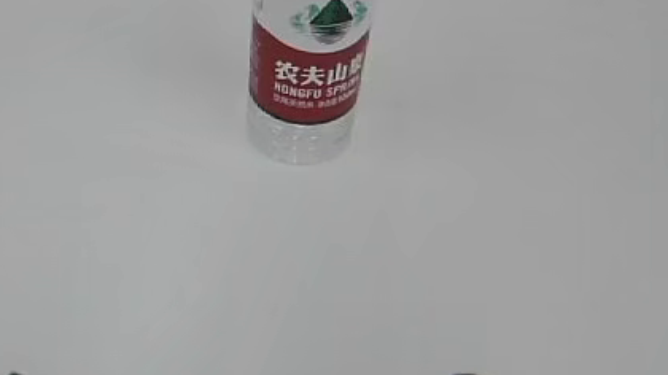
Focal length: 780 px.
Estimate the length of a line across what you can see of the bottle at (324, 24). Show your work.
True span ≈ 5.8 cm
Edge pixels: (253, 21), (369, 26)
Apparent span = √((369 − 253)² + (26 − 21)²) = 116 px
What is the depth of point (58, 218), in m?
0.427
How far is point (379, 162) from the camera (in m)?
0.458
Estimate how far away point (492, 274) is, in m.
0.410
